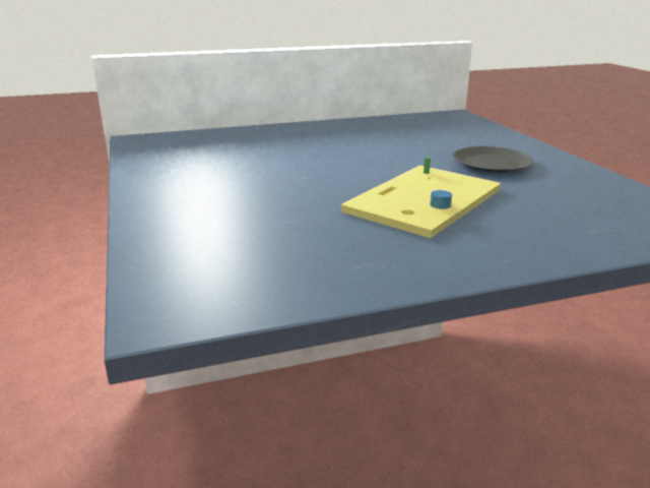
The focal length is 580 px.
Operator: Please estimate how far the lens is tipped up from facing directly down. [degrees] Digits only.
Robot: 64
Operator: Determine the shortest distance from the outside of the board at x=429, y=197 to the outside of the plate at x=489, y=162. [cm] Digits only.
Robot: 5
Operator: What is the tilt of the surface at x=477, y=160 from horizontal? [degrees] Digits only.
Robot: 3
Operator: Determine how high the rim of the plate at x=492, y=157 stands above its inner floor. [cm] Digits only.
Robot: 1
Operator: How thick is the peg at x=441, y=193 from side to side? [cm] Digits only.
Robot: 3
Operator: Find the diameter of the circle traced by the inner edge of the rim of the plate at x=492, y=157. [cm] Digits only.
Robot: 12
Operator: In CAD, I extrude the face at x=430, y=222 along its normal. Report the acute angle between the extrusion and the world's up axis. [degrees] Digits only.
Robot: 0
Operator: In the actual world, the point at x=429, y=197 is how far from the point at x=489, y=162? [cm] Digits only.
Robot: 23
